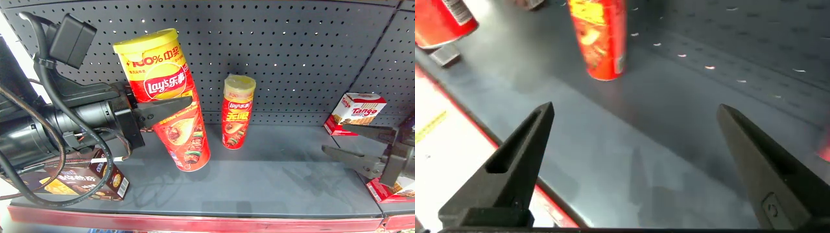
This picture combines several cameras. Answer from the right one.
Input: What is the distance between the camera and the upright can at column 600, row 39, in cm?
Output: 29.5
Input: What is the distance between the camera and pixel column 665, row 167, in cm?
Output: 29.5
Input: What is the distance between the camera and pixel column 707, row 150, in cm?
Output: 30.4
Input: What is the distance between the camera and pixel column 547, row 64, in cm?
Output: 40.9
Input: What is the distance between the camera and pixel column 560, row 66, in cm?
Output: 40.5
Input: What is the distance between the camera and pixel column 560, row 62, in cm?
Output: 41.1
